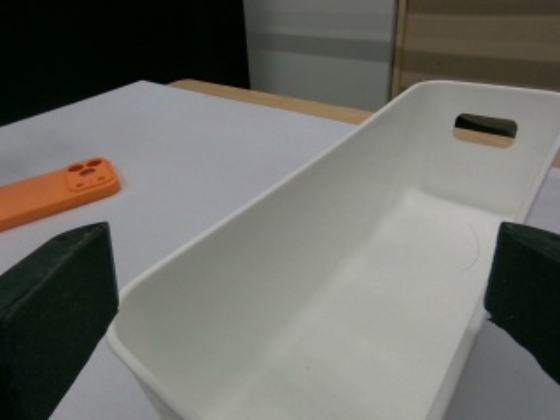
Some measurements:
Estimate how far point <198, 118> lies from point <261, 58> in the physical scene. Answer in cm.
My estimate is 136.1 cm.

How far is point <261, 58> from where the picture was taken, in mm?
About 1760 mm.

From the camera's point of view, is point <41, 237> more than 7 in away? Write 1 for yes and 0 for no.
1

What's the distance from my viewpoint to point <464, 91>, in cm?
That's 26.8 cm.

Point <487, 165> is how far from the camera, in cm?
Estimated at 28.5 cm.

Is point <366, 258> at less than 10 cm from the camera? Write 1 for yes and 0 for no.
0

